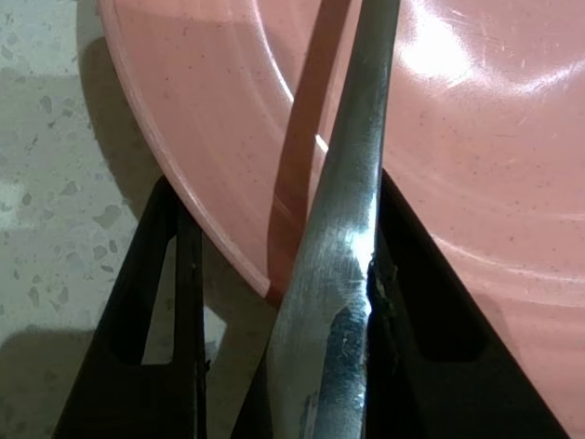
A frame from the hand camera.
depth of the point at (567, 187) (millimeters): 146
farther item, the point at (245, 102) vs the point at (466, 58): point at (466, 58)
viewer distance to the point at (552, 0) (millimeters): 156
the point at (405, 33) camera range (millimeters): 150
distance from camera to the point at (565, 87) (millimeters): 153
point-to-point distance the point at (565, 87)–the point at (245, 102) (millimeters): 79
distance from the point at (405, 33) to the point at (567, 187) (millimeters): 52
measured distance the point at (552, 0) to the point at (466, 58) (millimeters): 26
